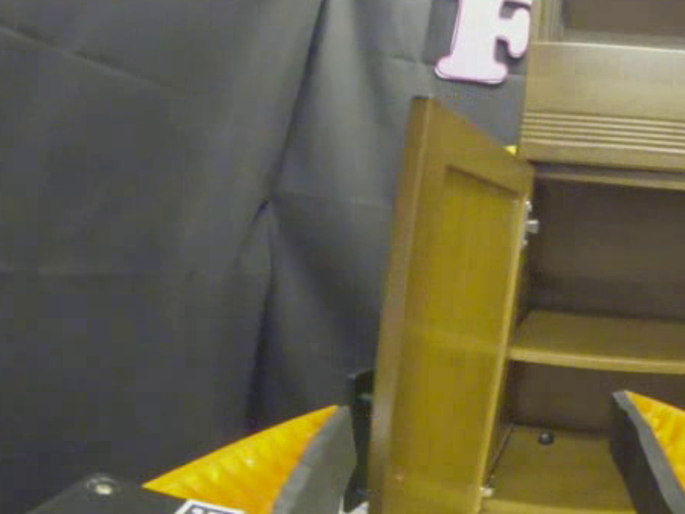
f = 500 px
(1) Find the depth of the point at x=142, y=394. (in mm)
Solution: Roughly 871 mm.
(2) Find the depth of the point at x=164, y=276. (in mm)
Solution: Roughly 905 mm.
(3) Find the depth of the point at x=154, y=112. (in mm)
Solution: Roughly 840 mm.
